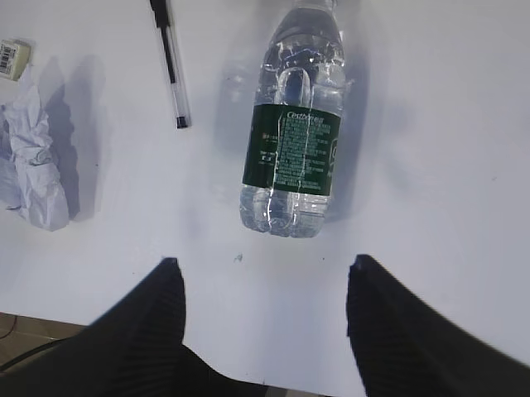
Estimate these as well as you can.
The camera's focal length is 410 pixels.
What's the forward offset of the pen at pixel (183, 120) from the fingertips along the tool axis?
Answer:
22 centimetres
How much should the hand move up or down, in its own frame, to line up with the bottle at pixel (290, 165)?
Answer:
2 centimetres down
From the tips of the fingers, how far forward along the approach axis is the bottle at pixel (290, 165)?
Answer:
13 centimetres
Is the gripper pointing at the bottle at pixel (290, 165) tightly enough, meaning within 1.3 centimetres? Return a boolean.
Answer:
false
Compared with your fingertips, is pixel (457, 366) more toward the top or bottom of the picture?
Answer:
bottom
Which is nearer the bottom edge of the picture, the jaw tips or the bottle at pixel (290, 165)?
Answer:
the jaw tips
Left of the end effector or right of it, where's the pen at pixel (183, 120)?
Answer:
left
